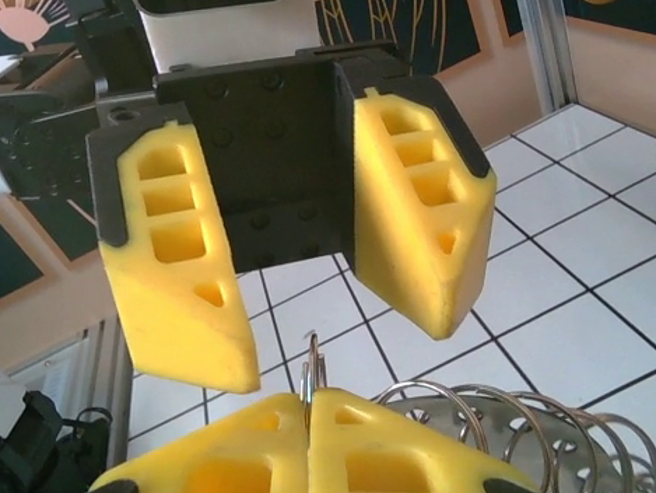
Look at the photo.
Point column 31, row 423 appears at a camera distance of 50.9cm.
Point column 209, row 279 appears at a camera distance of 10.7cm.
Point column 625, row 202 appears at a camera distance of 60.2cm.
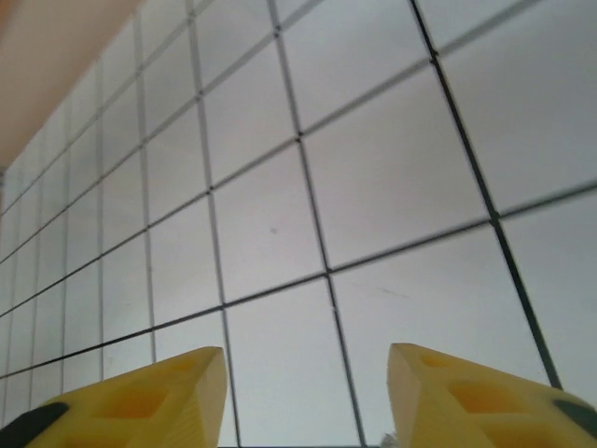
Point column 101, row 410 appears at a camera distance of 6.3cm.
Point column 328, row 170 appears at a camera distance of 24.5cm.
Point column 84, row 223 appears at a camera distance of 46.8cm.
